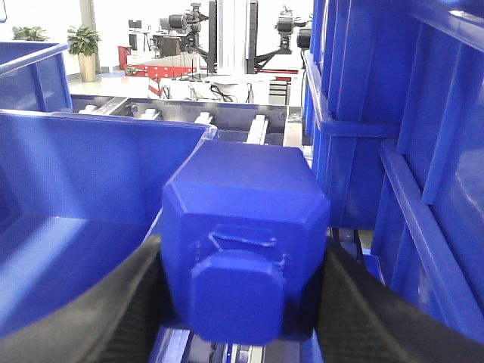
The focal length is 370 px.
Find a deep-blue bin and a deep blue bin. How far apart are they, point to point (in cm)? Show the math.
Deep-blue bin: pixel (411, 228), depth: about 32.1 cm
Deep blue bin: pixel (246, 208), depth: about 9.2 cm
Offset across the image: about 14.8 cm
Depth offset = 32.1 - 9.2 = 22.9 cm
Total distance = sqrt(offset across the image^2 + depth offset^2) = sqrt(14.8^2 + 22.9^2) = 27.3 cm
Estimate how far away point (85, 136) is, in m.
0.504
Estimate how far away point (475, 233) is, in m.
0.255
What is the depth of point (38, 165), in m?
0.537
